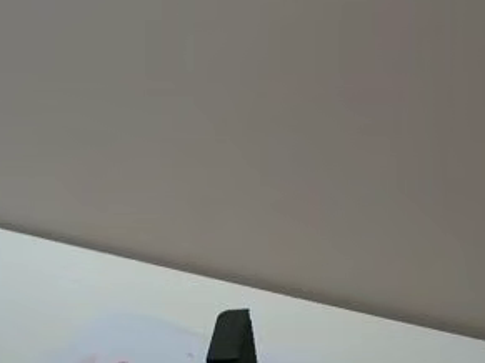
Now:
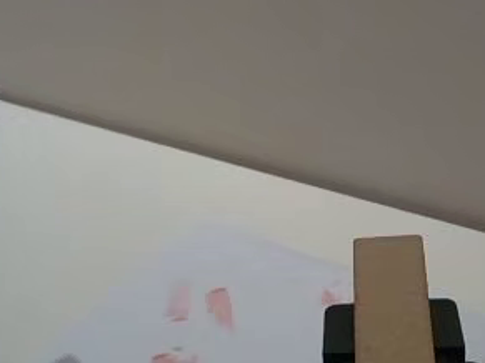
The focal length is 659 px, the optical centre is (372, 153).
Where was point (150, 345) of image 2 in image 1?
out of view
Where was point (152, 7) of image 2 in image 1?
[78, 129]
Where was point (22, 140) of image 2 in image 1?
out of view
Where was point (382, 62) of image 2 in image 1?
[262, 167]
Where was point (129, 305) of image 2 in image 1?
out of view
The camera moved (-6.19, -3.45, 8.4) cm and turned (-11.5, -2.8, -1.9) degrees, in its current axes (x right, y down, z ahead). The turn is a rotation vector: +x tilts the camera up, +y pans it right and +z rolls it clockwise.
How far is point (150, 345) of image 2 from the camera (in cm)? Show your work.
Match in image 1: out of view, so can't triangulate
Depth ≈ 34.6 cm
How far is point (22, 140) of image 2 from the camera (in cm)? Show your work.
Match in image 1: out of view, so can't triangulate
Depth ≈ 49.4 cm
